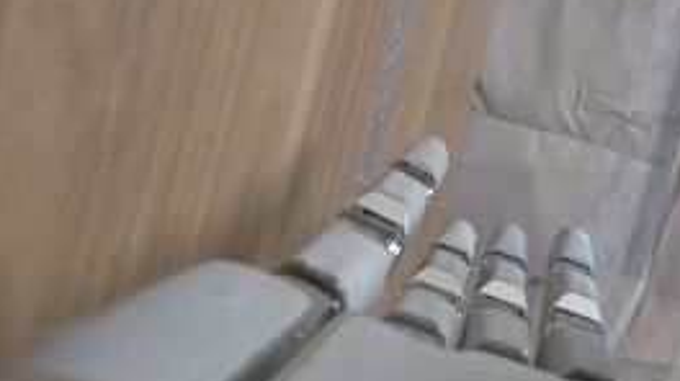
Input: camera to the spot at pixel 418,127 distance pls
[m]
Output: The depth is 0.357 m.
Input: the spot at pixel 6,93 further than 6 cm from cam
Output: yes
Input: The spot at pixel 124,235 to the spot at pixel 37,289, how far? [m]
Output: They're about 0.021 m apart.
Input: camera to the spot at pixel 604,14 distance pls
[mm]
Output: The depth is 480 mm.
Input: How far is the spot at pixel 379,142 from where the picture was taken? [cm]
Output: 29.3 cm or so.
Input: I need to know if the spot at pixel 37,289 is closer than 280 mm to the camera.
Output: yes
